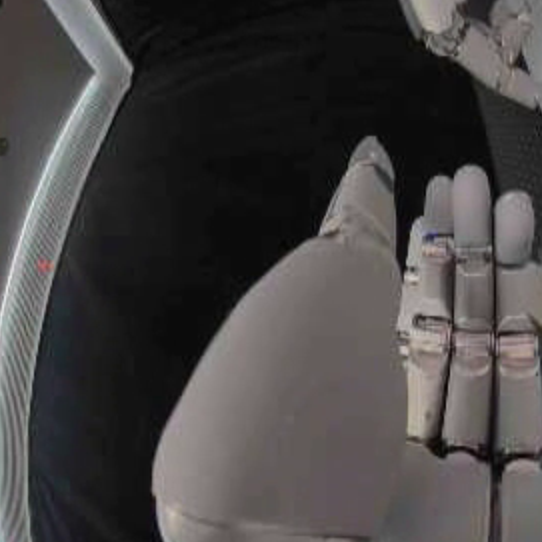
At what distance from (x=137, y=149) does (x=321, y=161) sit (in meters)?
0.936

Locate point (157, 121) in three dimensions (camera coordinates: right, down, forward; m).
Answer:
(-0.574, -0.562, 1.217)

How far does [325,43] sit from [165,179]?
2.474 feet

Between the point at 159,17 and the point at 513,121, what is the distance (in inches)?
73.84

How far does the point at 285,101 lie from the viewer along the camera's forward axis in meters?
0.900

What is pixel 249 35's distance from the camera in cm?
114.0

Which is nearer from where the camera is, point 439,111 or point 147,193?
point 439,111

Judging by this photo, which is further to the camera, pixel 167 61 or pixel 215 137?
pixel 167 61

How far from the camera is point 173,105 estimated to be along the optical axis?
120.1 cm

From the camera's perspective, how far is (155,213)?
1.001m

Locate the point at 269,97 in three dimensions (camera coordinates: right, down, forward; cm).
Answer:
(-2.9, -51.1, 93.9)

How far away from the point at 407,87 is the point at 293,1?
31.46 inches

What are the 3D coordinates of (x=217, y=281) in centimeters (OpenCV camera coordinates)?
(-15.8, 2.2, 79.8)

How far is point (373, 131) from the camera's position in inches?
28.29

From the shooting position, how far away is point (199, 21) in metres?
1.338

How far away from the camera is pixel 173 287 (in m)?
0.857

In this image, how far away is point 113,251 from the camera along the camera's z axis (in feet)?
3.398

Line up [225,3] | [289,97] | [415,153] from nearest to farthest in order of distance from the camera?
[415,153] → [289,97] → [225,3]

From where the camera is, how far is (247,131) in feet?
3.045

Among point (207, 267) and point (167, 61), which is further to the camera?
point (167, 61)

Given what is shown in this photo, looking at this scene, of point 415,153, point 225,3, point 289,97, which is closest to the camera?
point 415,153

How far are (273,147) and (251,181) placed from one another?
0.115 m

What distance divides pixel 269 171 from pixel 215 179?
0.674 feet
